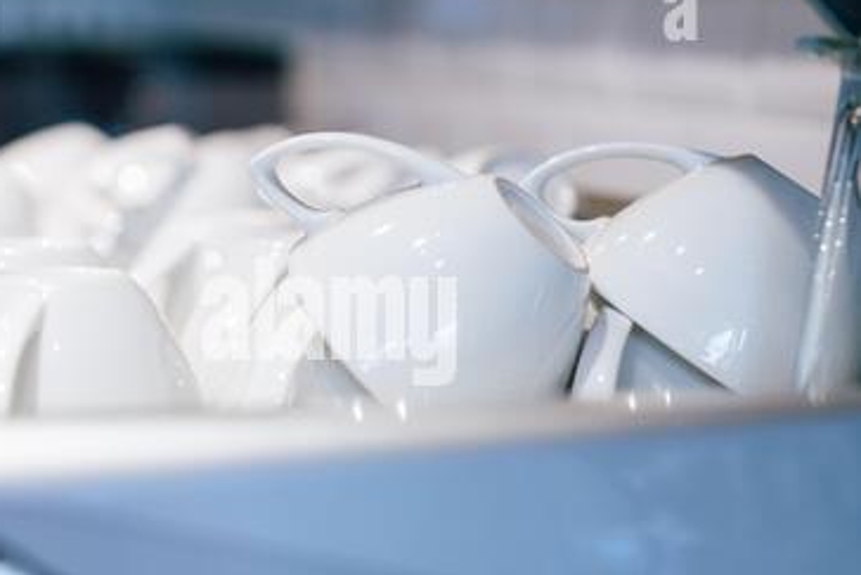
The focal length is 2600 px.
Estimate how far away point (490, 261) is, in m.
0.72
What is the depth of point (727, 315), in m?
0.74
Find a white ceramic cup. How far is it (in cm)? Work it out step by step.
Pixel: (436, 282)
Endpoints: (256, 183), (575, 356)
Span in the image = √((575 - 256)² + (356 - 183)²) = 363 px
Physical span ≈ 10.1 cm
Depth = focal length · physical span / span in the image = 2600 · 10.1 / 363 = 72.3 cm
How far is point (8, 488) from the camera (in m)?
0.58
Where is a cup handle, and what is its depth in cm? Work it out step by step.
Pixel: (337, 143)
Endpoints: (256, 181), (460, 171)
Span in the image = √((460 - 256)² + (181 - 171)²) = 204 px
Physical span ≈ 6.0 cm
Depth = focal length · physical span / span in the image = 2600 · 6.0 / 204 = 76.5 cm
